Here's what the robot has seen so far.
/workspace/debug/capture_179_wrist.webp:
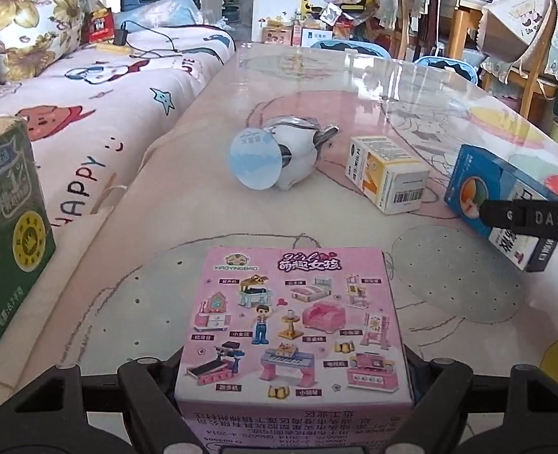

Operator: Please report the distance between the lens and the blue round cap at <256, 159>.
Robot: 25.3 centimetres
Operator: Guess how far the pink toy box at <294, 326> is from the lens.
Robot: 11.1 centimetres
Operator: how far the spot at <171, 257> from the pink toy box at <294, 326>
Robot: 12.3 centimetres
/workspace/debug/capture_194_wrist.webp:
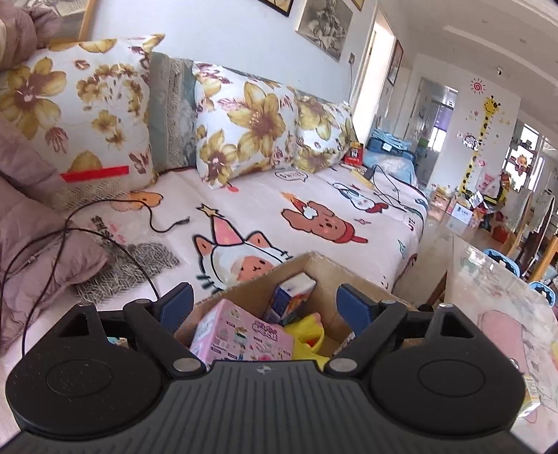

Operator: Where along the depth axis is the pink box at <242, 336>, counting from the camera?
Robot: 17.6 centimetres
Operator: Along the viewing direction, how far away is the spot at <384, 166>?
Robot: 169.0 centimetres
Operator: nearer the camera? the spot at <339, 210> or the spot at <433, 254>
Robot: the spot at <339, 210>
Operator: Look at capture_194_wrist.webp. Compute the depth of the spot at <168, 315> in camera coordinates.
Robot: 10.1 centimetres
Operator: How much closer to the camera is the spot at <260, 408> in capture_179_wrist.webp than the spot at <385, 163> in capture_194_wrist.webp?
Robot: 160.1 centimetres
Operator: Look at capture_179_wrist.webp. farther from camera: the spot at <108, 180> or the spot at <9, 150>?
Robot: the spot at <108, 180>
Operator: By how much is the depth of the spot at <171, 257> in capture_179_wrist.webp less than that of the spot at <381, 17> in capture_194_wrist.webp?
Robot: 162.1 centimetres
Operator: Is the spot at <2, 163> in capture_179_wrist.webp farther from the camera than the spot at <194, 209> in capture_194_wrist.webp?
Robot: no
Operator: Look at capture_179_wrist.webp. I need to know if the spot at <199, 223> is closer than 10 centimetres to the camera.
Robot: no
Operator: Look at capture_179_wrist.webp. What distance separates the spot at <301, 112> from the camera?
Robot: 44.0 centimetres
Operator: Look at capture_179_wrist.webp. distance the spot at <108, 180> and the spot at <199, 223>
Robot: 32.2 centimetres
